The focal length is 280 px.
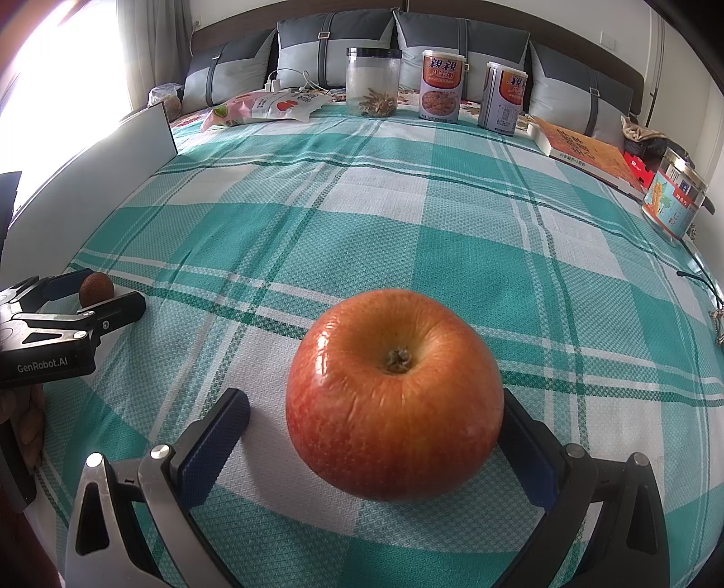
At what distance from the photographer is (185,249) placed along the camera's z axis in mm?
169

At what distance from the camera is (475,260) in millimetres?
159

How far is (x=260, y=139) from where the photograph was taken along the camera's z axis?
11.78 inches

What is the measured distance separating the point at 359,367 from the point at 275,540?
0.257ft

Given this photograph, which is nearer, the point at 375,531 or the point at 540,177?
the point at 375,531

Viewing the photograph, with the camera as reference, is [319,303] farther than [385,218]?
No

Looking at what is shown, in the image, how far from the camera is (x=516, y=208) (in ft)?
0.650

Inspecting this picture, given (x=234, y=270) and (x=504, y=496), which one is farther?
(x=234, y=270)

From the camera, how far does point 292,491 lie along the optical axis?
0.285ft

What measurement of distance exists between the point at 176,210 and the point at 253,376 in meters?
0.198

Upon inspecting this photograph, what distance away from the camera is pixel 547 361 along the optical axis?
118mm

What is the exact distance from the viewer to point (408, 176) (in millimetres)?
219

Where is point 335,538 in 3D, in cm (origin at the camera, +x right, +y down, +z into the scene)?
(-1.1, 8.3, 7.6)

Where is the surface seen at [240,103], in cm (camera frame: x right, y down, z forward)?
(-20.8, -34.6, 33.2)

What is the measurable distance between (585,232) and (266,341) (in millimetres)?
265

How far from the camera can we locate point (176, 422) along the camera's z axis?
99mm

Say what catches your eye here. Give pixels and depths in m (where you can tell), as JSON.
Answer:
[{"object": "pillows", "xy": [340, 48]}, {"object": "clear jar", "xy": [372, 82]}, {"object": "big red apple", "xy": [395, 394], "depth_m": 0.066}]

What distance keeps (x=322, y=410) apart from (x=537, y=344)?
11.5 centimetres
